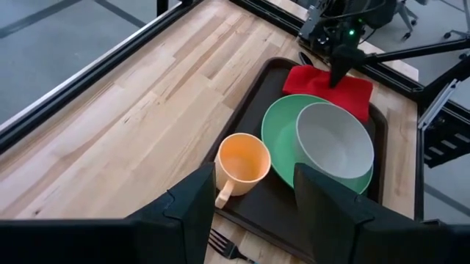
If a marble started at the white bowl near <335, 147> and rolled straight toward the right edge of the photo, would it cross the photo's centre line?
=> no
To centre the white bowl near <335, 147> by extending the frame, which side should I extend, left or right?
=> right
